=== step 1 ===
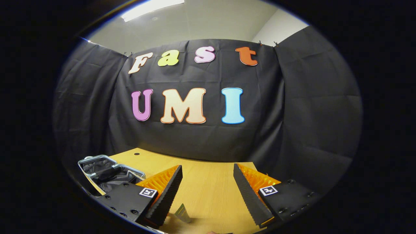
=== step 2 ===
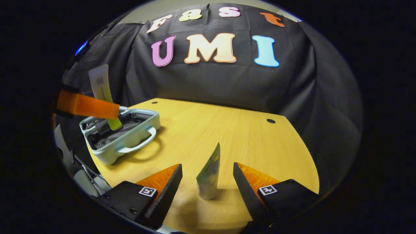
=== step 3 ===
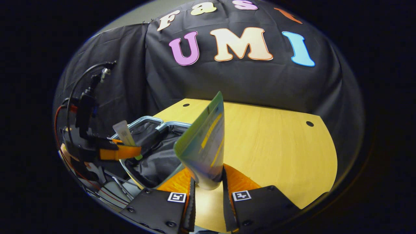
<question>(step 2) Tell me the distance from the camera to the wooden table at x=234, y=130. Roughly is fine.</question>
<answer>About 42 cm</answer>
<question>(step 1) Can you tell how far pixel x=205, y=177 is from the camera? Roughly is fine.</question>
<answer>About 53 cm</answer>
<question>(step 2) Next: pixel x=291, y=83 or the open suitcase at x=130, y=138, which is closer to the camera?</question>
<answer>The open suitcase at x=130, y=138</answer>
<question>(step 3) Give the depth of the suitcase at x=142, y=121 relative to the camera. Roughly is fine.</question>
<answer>About 53 cm</answer>
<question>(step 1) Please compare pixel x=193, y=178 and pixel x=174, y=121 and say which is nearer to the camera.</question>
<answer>Pixel x=193, y=178</answer>
